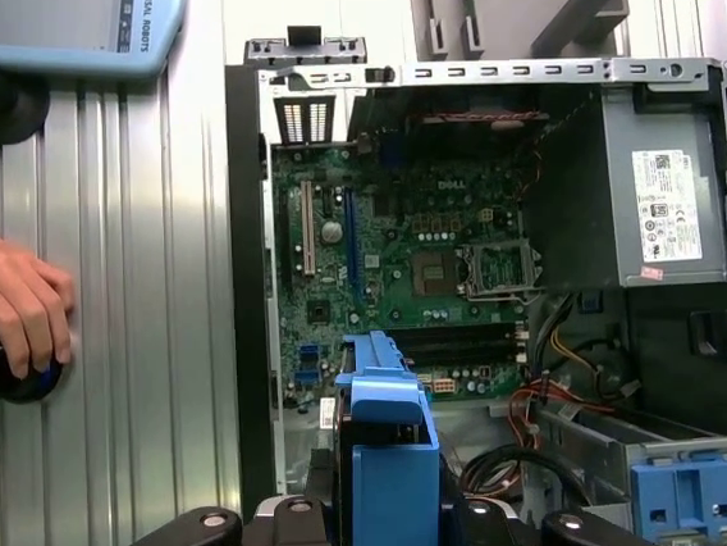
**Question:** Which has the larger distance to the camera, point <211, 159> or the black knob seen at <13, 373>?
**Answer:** point <211, 159>

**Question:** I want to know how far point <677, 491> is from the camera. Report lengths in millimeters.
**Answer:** 328 mm

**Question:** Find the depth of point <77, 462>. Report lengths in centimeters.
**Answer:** 45.6 cm

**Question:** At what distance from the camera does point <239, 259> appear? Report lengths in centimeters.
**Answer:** 31.3 cm

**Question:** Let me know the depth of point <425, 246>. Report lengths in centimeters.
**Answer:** 48.4 cm

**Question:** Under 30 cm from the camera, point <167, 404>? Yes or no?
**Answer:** no

